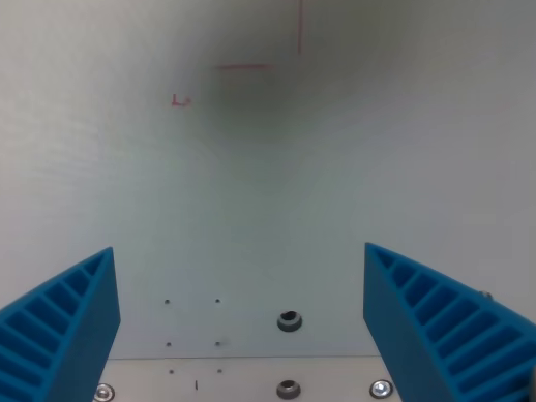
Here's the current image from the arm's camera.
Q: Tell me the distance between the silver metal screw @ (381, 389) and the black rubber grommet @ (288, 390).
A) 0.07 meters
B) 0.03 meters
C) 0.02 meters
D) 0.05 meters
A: A)
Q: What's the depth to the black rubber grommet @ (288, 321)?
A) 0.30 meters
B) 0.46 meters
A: B)
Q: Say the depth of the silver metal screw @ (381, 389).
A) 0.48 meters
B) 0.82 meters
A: A)
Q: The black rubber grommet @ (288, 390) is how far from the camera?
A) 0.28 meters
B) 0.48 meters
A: B)
